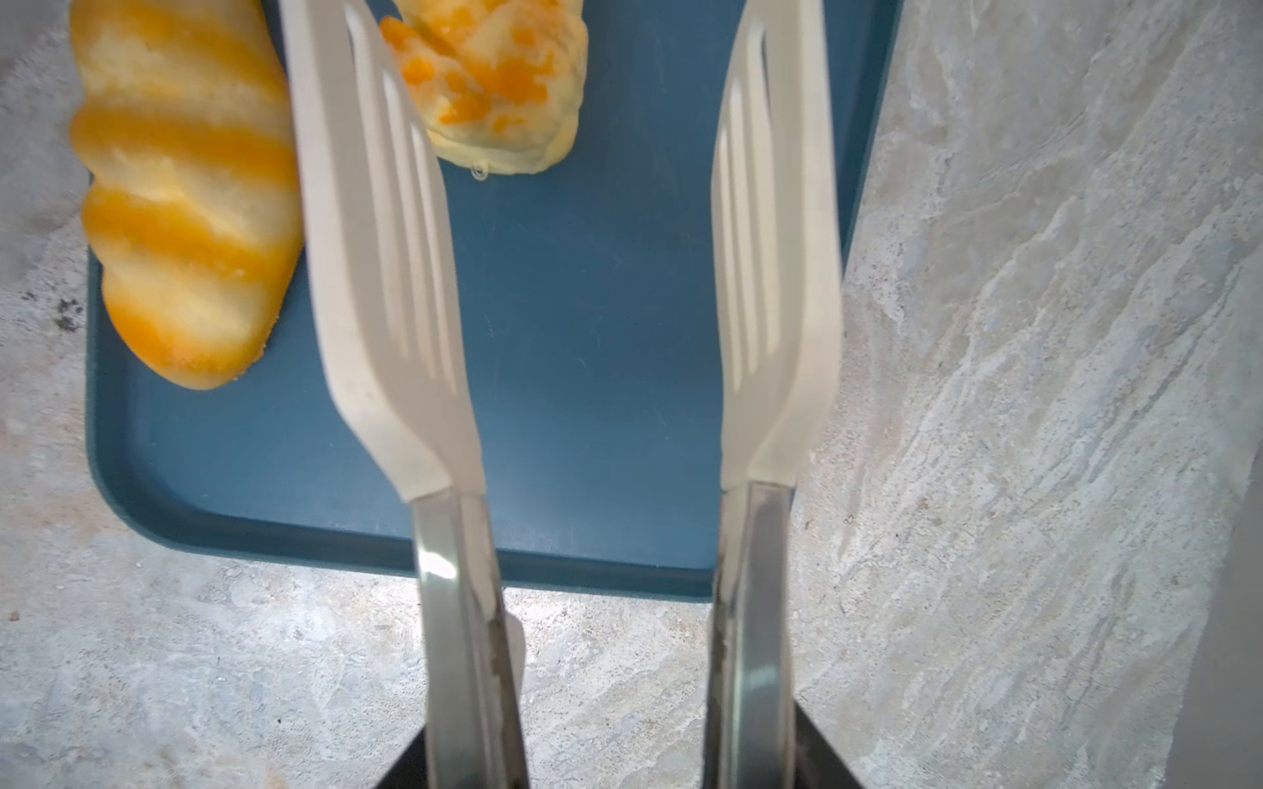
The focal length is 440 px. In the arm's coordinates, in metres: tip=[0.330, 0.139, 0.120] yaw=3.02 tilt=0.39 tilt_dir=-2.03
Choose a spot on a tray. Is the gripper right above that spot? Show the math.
Tray: at (239, 469)
Where the gripper would land: (572, 522)
Offset right in the picture ≈ -0.130 m
Offset up in the picture ≈ 0.027 m
Picture right, in the arm's axes = (cos(yaw), sin(yaw)) = (cos(3.02), sin(3.02)) = (-0.993, 0.121)
Picture up, in the arm's axes = (-sin(yaw), cos(yaw)) = (-0.121, -0.993)
Move = offset right × picture right + offset up × picture up = -0.130 × (-0.993, 0.121) + 0.027 × (-0.121, -0.993) = (0.126, -0.043) m
Goal = tip + move = (0.330, 0.139) + (0.126, -0.043) = (0.456, 0.096) m
Length of the move = √(0.126² + (-0.043)²) = 0.133 m
Lined up (within 0.02 m)? 0.133 ≥ 0.02, so no
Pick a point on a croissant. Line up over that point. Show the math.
Croissant: at (181, 127)
Where the gripper would land: (572, 522)
Offset right in the picture ≈ -0.113 m
Offset up in the picture ≈ 0.128 m
Picture right, in the arm's axes = (cos(yaw), sin(yaw)) = (cos(3.02), sin(3.02)) = (-0.993, 0.121)
Picture up, in the arm's axes = (-sin(yaw), cos(yaw)) = (-0.121, -0.993)
Move = offset right × picture right + offset up × picture up = -0.113 × (-0.993, 0.121) + 0.128 × (-0.121, -0.993) = (0.097, -0.141) m
Goal = tip + move = (0.330, 0.139) + (0.097, -0.141) = (0.427, -0.002) m
Length of the move = √(0.097² + (-0.141)²) = 0.171 m
Already lined up (within 0.02 m)? 0.171 ≥ 0.02, so no
